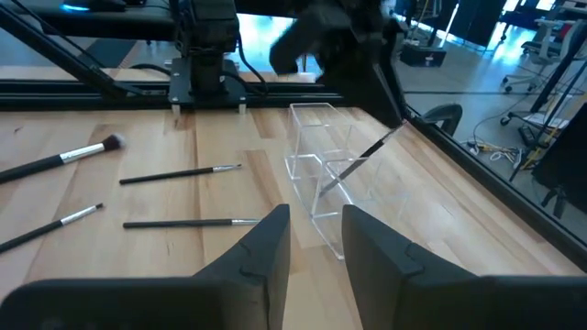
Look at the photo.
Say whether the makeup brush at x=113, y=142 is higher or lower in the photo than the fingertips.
higher
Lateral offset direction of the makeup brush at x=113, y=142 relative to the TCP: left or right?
left
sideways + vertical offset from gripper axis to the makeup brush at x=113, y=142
23.6 cm left, 4.7 cm down
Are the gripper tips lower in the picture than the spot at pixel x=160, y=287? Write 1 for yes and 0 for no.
0
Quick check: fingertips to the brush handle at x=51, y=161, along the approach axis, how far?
21.9 cm
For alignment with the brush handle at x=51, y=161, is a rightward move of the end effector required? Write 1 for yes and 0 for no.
0
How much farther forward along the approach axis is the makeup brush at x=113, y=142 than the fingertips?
26.4 cm
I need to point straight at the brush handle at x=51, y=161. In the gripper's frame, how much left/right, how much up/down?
28.3 cm left, 5.6 cm down
